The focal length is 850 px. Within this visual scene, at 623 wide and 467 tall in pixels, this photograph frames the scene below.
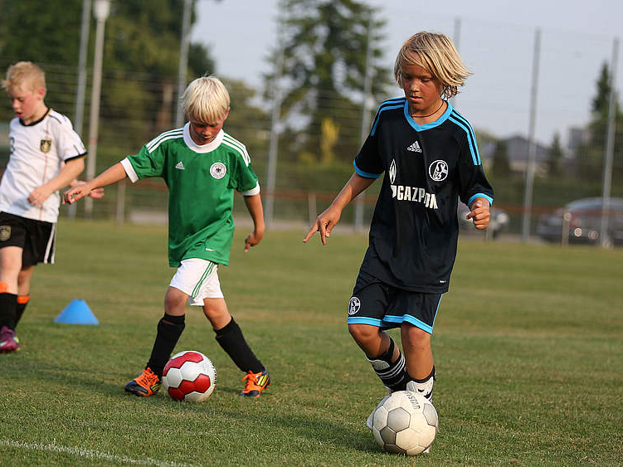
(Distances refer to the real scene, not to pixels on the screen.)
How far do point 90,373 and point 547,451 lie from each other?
2880 mm

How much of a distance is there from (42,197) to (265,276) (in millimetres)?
7649

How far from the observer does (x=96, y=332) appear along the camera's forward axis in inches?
285

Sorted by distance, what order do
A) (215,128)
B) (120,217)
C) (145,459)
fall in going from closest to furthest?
(145,459)
(215,128)
(120,217)

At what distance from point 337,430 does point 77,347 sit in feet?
9.33

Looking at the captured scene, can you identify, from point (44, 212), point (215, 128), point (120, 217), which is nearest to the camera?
point (215, 128)

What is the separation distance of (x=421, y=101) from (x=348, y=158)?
25368 millimetres

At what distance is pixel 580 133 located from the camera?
31.6m

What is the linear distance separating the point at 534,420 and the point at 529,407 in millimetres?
348

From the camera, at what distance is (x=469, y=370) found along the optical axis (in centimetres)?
651

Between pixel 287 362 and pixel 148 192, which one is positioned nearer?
pixel 287 362

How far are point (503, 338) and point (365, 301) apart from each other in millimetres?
4705

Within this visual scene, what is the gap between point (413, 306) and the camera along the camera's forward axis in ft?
13.5

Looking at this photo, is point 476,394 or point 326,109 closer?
point 476,394

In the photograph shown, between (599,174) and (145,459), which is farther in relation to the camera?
(599,174)

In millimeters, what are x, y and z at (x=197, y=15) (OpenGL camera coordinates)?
(-3875, 7387, -28776)

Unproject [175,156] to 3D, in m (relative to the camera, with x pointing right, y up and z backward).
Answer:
(-0.81, 0.46, -5.04)

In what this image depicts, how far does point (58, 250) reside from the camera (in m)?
15.3

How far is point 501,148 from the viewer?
31.1m

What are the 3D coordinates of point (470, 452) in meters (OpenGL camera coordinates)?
(0.75, -1.04, -4.08)

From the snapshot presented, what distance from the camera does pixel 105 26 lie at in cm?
3620

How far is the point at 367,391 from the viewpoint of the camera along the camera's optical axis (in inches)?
215

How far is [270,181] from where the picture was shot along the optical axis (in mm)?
27983
